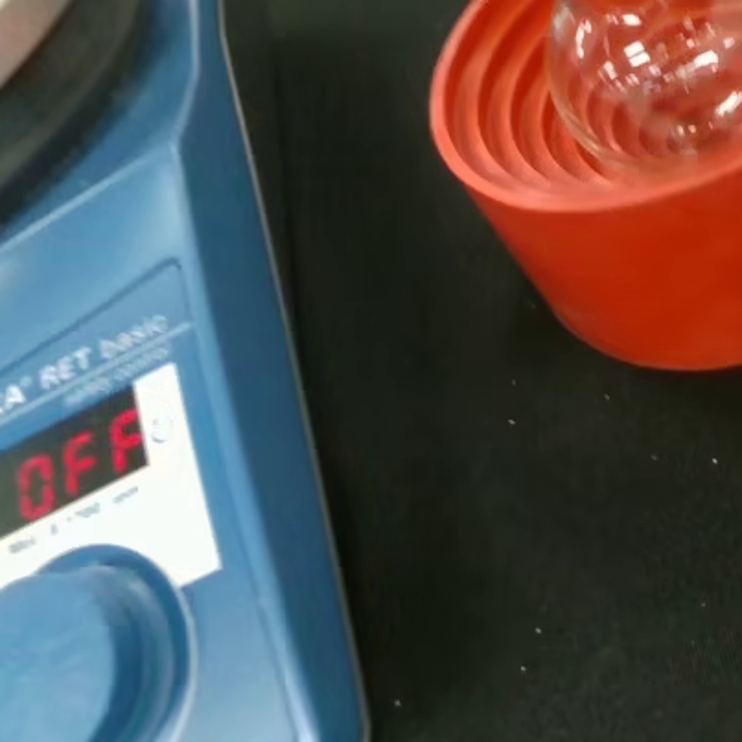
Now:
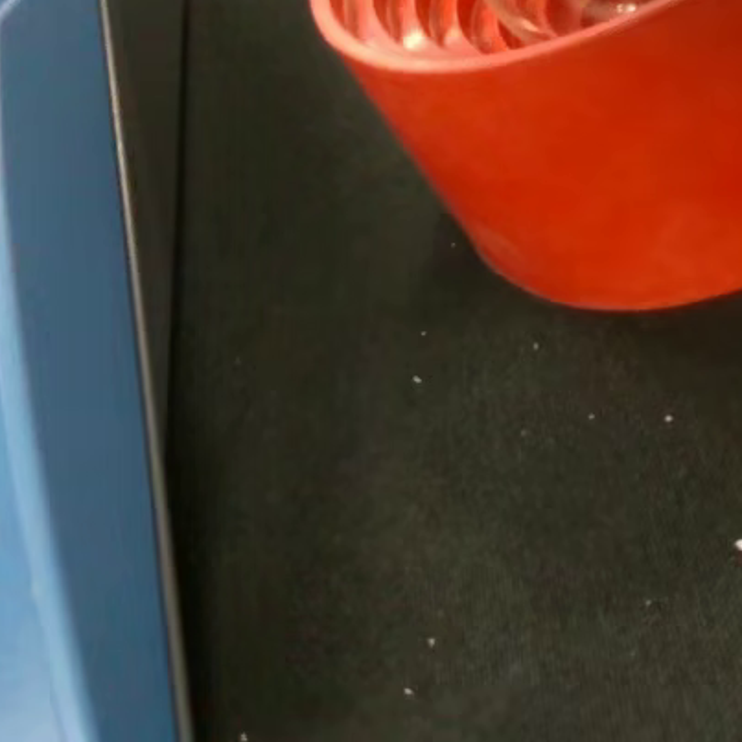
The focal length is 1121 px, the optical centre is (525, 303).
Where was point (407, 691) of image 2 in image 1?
[522, 668]
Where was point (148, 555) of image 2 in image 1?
[327, 567]
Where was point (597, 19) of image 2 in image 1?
[661, 151]
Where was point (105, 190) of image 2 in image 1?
[263, 272]
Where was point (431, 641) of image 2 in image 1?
[537, 630]
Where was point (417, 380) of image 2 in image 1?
[511, 422]
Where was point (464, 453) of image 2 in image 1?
[554, 484]
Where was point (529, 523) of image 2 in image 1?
[609, 541]
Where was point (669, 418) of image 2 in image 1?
[715, 461]
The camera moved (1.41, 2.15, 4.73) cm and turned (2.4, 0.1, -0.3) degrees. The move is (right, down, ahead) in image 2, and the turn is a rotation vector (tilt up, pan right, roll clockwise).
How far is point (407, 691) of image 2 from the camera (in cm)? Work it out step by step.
Same point in image 1: (522, 668)
Lens distortion: small
Corrected for the turn = (522, 668) rotated by (-2.4, -0.1, 0.3) degrees = (518, 721)
Disparity in x = 518 - 407 = 111 px
Pixels from centre = 518 - 525 = -7 px
Depth = (focal length * move right - pixels from centre * move ahead) / disparity = (1121 * 1.41 - (-7) * 4.73) / 111 = (1580.61 - (-33.11)) / 111 = 1613.72 / 111 = 14.5 cm
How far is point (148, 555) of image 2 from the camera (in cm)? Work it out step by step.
Same point in image 1: (327, 567)
Lens distortion: small
Corrected for the turn = (327, 567) rotated by (-2.4, -0.1, 0.3) degrees = (321, 616)
Disparity in x = 321 - 148 = 173 px
Pixels from centre = 321 - 525 = -204 px
Depth = (focal length * move right - pixels from centre * move ahead) / disparity = (1121 * 1.41 - (-204) * 4.73) / 173 = (1580.61 - (-964.92)) / 173 = 2545.53 / 173 = 14.7 cm
